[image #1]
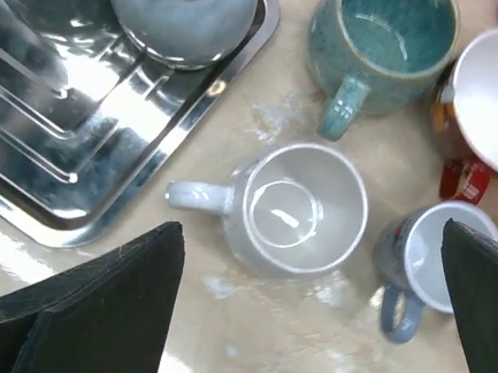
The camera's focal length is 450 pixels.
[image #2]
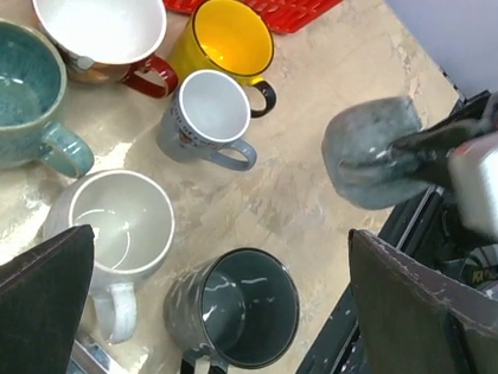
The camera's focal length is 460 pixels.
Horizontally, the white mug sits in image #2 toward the left.
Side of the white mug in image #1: right.
